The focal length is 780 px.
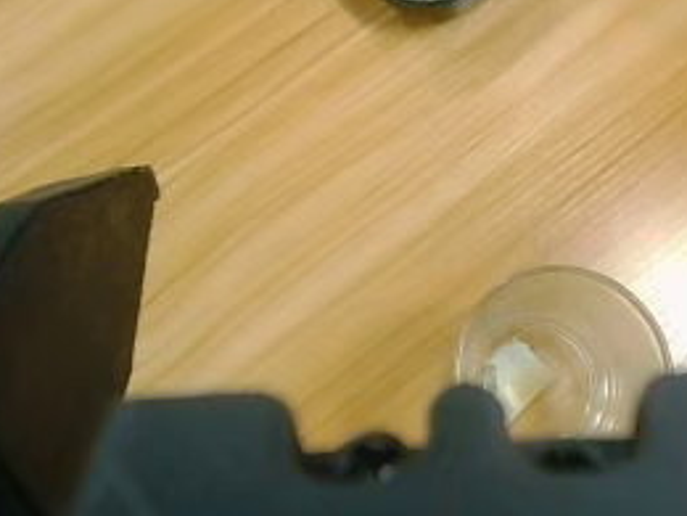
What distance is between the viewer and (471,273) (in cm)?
34.4

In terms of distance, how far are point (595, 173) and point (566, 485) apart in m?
0.318

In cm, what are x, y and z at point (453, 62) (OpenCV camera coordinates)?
(5.2, -9.3, 36.6)

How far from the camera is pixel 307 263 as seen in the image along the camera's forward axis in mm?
352

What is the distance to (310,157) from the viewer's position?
36.2cm

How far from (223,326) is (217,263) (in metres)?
0.028

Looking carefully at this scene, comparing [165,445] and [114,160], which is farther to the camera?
[114,160]

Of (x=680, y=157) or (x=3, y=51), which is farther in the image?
(x=3, y=51)

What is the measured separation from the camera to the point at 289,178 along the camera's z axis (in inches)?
14.19

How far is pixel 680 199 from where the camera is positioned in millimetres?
343

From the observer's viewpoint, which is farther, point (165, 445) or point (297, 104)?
point (297, 104)

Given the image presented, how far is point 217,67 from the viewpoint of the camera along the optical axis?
0.375 m

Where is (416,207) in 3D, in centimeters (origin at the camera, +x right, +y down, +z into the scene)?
(3.3, -2.3, 35.3)

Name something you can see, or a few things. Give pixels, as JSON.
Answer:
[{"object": "glass", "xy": [561, 350]}]

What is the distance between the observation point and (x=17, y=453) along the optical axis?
89 millimetres

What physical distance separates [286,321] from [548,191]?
0.131 m

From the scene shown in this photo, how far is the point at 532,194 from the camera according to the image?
1.148 ft

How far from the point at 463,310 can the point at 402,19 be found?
0.471 feet
